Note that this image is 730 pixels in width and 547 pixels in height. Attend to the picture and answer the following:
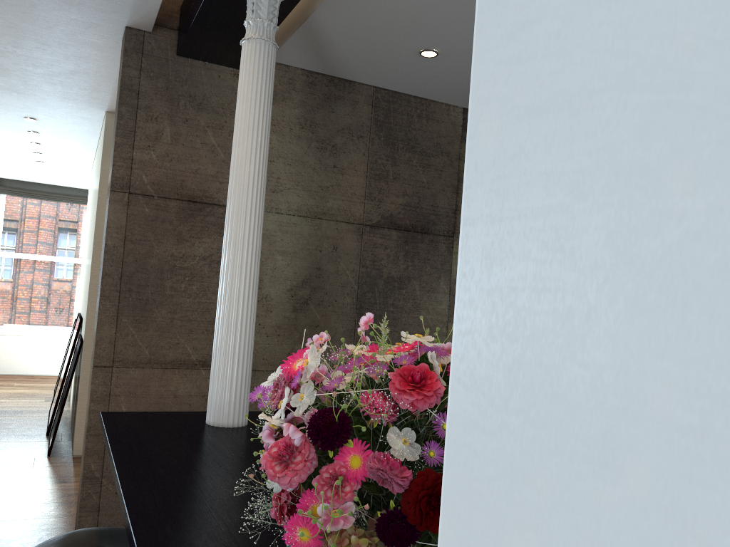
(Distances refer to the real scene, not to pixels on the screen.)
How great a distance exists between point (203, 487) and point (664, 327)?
1789mm

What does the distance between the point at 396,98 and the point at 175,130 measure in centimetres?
155

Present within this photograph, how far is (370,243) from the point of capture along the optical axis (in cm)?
433

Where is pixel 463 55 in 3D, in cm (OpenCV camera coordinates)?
(58, -128, 371)

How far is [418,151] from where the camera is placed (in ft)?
14.8

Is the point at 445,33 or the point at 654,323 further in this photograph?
the point at 445,33

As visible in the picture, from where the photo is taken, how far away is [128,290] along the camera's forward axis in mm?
3663

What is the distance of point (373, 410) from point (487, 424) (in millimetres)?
779

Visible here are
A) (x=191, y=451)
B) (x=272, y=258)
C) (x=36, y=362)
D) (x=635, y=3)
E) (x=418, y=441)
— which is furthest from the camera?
(x=36, y=362)

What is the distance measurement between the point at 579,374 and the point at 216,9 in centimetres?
328

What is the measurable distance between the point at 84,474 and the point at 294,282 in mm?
1645

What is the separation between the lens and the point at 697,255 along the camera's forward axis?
219 millimetres

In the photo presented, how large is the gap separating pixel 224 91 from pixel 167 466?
2.60 m

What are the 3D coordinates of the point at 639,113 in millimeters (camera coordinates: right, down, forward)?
(107, -62, 247)

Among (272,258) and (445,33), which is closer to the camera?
(445,33)

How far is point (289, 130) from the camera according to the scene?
13.4 feet

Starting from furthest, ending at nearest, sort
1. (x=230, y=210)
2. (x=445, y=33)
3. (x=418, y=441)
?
1. (x=445, y=33)
2. (x=230, y=210)
3. (x=418, y=441)

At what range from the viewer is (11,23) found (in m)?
3.77

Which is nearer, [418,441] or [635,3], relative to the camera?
[635,3]

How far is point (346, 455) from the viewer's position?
106 cm

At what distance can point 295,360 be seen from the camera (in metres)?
1.21

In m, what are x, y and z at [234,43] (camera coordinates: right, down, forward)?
(-0.73, -1.29, 3.55)

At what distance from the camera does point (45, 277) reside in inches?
397
